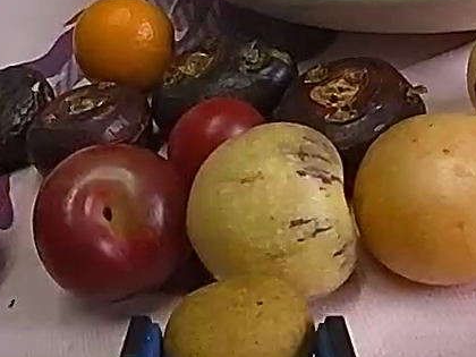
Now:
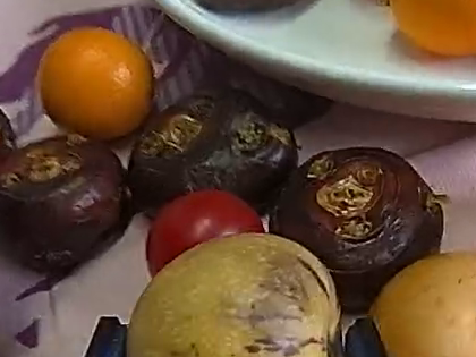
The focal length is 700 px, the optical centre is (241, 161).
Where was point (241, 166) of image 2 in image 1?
[248, 83]
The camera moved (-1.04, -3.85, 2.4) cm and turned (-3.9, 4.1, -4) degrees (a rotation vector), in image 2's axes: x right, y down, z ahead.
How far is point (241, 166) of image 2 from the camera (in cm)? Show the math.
Same point in image 1: (248, 83)
Lens distortion: small
Corrected for the turn = (248, 83) rotated by (3.9, -4.1, 4) degrees = (205, 33)
Shift in y = 33 - 166 = -133 px
Pixels from centre = 33 - 161 = -128 px
Depth = (focal length * move down - pixels from centre * move ahead) / shift = (700 * (-3.85) - (-128) * 2.4) / (-133) = (-2695 - (-307.2)) / (-133) = -2387.8 / (-133) = 18.0 cm
